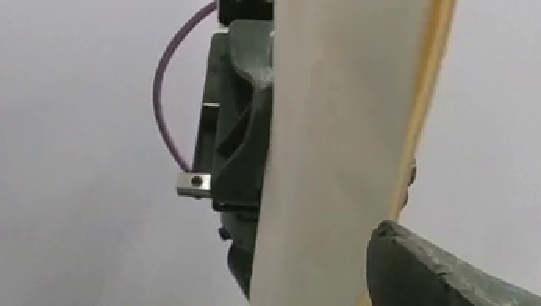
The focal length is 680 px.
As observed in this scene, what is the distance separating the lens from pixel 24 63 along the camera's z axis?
811 millimetres

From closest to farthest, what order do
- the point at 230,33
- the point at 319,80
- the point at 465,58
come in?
the point at 319,80 < the point at 230,33 < the point at 465,58

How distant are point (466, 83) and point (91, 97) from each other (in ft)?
1.497

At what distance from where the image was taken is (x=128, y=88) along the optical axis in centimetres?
82.5

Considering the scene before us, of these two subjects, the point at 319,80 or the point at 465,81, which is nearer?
the point at 319,80

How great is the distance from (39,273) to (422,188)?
501 mm

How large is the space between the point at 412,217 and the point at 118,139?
1.257 ft

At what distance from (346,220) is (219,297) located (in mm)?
721

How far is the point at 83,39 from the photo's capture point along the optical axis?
2.649ft

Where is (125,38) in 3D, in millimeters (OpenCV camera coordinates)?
(-177, -140, 809)

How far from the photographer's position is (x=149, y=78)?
0.823 metres

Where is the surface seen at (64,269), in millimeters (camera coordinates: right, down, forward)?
(-268, 152, 855)

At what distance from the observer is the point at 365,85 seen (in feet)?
0.545

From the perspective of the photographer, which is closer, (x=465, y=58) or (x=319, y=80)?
(x=319, y=80)

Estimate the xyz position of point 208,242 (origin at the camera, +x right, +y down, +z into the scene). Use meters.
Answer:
(-0.081, 0.115, 0.869)

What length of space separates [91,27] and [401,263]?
0.737 meters

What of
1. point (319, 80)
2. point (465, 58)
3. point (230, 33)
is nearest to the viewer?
point (319, 80)

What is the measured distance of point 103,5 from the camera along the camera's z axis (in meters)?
0.798

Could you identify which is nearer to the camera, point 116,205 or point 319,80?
point 319,80

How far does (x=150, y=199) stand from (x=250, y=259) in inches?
16.86

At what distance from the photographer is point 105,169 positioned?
0.842m

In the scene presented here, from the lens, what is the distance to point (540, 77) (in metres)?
0.853

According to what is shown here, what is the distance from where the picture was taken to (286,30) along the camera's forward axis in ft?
0.669
